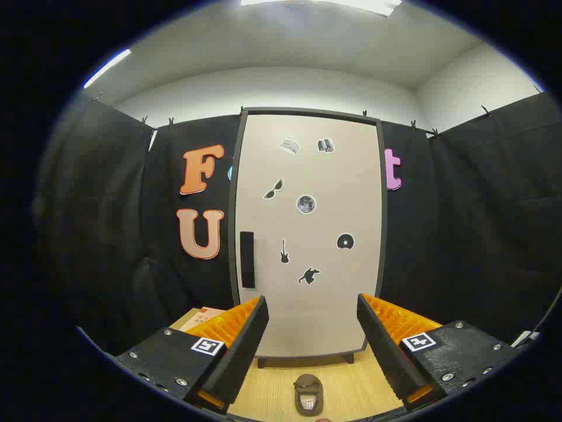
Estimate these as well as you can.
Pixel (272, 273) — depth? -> 15.5 in
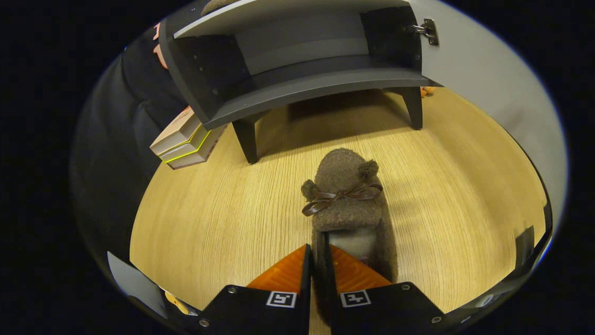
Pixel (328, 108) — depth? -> 14.5 in
